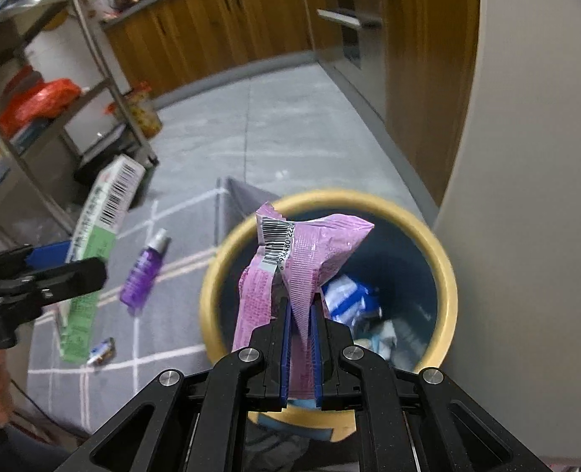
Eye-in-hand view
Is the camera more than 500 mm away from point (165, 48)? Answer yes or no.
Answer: Yes.
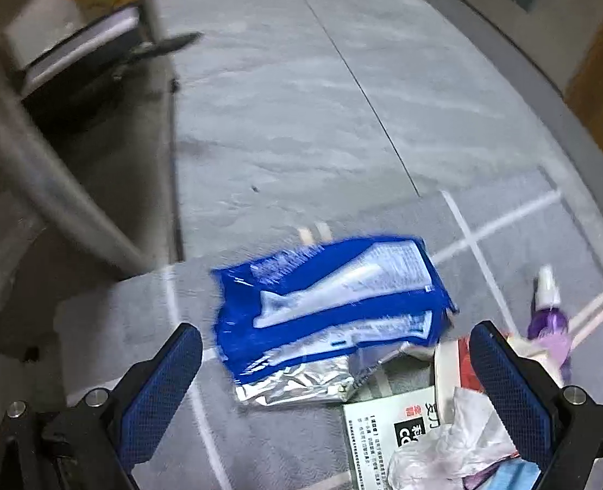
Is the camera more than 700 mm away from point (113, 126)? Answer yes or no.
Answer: No.
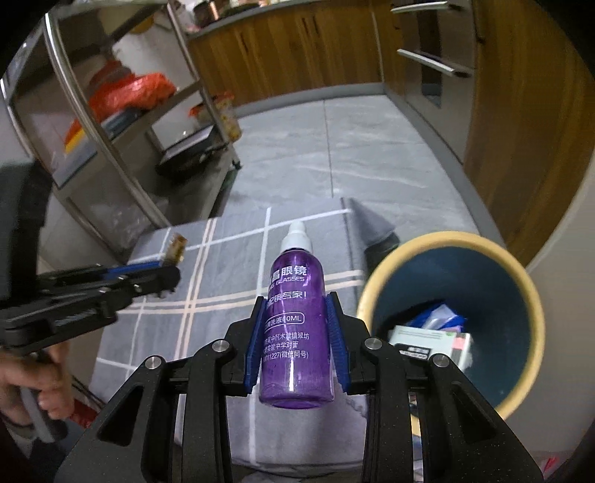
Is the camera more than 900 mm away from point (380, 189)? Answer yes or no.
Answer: No.
